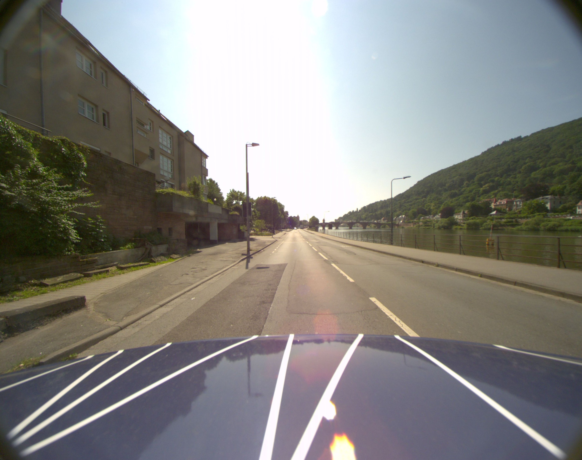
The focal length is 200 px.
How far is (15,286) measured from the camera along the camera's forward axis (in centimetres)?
541

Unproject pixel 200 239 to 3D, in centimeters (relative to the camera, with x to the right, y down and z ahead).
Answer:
(-1274, 98, 2833)

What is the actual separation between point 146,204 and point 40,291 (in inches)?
295

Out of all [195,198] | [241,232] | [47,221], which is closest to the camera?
[47,221]

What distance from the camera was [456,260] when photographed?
37.0 ft

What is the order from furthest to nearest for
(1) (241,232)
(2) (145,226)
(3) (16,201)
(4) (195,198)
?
(1) (241,232) > (4) (195,198) > (2) (145,226) > (3) (16,201)

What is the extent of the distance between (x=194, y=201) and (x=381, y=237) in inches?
683

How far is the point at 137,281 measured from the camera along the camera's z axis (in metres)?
7.07

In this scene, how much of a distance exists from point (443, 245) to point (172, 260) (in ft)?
50.4

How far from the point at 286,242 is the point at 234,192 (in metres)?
15.5

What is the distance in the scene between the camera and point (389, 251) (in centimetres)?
1684

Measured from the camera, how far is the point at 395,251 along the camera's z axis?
16.7 m

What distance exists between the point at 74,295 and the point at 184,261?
6288 millimetres

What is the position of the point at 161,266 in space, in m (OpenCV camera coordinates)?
(-6.19, 1.62, 9.67)

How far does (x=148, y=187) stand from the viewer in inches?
480

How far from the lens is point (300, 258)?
41.5 feet

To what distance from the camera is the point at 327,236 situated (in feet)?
160

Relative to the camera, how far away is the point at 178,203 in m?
13.4

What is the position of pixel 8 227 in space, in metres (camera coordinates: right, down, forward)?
(-7.25, -0.11, 5.22)

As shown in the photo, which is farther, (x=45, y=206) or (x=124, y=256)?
(x=124, y=256)

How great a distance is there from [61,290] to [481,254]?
1578 cm

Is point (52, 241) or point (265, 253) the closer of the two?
point (52, 241)

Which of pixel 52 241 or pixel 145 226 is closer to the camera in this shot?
pixel 52 241
